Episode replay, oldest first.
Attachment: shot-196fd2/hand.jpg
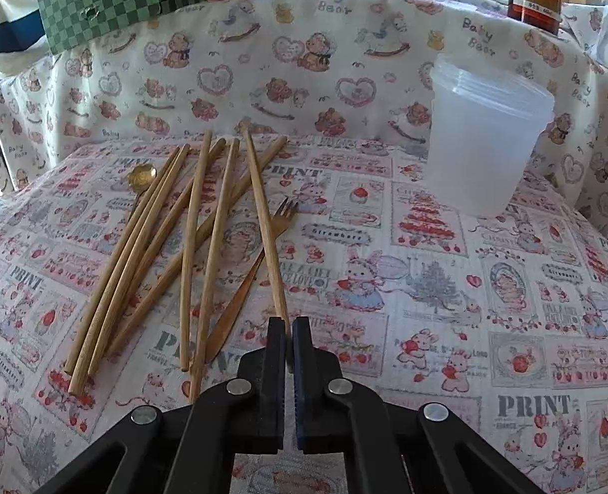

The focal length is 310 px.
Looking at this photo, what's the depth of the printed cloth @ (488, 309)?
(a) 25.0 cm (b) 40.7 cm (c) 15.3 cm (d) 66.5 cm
(c) 15.3 cm
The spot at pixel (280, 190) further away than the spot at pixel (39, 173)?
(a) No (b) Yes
(a) No
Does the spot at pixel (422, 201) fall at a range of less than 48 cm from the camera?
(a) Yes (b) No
(a) Yes
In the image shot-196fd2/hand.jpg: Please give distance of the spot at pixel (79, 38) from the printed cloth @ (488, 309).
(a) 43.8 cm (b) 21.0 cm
(a) 43.8 cm
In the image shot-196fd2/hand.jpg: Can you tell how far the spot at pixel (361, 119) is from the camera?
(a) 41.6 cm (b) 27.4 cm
(b) 27.4 cm
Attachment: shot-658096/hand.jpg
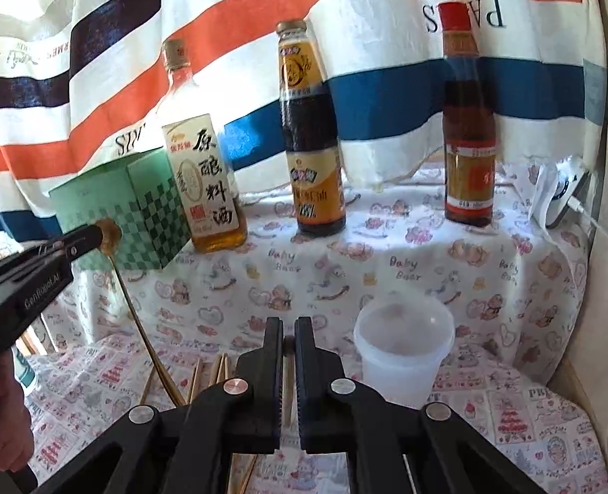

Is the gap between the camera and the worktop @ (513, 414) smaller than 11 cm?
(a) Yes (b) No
(b) No
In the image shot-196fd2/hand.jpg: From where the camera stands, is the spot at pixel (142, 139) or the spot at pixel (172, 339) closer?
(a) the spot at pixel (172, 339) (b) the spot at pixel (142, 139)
(a) the spot at pixel (172, 339)
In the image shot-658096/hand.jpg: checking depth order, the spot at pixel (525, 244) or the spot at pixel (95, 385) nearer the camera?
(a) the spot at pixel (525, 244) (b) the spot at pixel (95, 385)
(a) the spot at pixel (525, 244)
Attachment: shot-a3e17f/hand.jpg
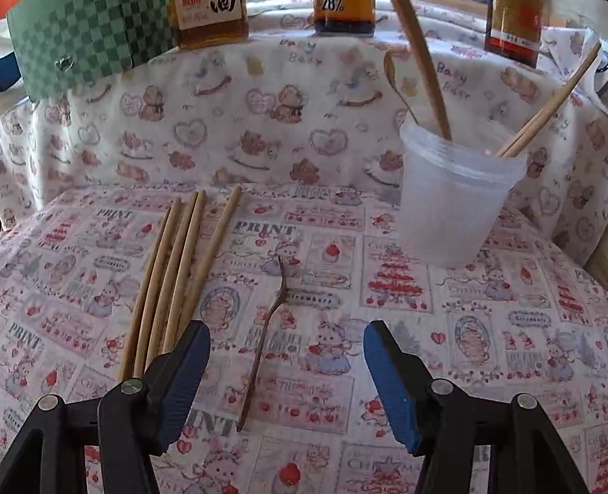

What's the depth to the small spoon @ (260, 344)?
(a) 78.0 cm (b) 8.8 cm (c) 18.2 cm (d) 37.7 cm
(c) 18.2 cm
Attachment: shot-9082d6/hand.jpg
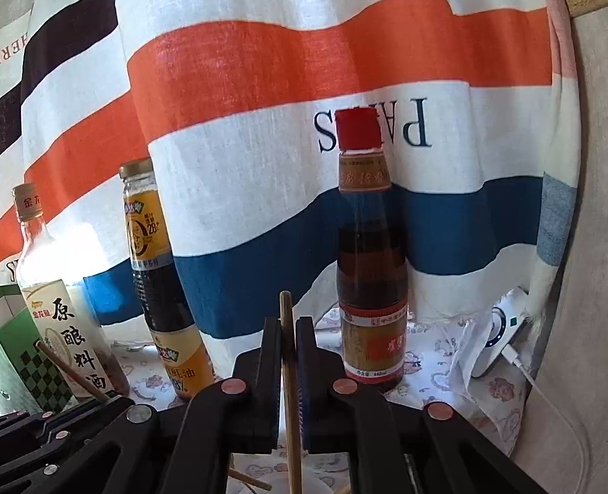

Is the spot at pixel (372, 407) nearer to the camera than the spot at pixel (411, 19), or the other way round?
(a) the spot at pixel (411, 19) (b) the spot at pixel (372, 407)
(b) the spot at pixel (372, 407)
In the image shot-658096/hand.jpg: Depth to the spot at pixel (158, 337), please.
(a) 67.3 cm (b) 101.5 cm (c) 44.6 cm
(c) 44.6 cm
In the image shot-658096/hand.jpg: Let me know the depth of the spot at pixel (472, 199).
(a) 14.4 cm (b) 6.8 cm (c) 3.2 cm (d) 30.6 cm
(d) 30.6 cm
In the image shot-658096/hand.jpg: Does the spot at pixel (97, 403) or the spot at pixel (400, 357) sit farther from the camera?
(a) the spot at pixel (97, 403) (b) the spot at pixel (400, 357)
(a) the spot at pixel (97, 403)
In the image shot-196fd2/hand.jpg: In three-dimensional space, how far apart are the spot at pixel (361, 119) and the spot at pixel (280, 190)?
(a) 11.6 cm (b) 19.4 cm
(a) 11.6 cm
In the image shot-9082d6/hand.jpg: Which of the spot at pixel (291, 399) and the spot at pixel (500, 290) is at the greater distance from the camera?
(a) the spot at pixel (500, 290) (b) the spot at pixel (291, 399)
(a) the spot at pixel (500, 290)
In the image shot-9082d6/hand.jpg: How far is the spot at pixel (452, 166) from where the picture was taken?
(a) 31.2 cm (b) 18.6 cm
(b) 18.6 cm
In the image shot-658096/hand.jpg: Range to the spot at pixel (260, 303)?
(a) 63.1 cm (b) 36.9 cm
(b) 36.9 cm
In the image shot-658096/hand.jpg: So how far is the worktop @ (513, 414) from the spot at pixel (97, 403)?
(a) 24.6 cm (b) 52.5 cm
(b) 52.5 cm
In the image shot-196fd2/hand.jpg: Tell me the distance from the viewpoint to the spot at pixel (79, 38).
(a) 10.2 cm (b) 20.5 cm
(b) 20.5 cm
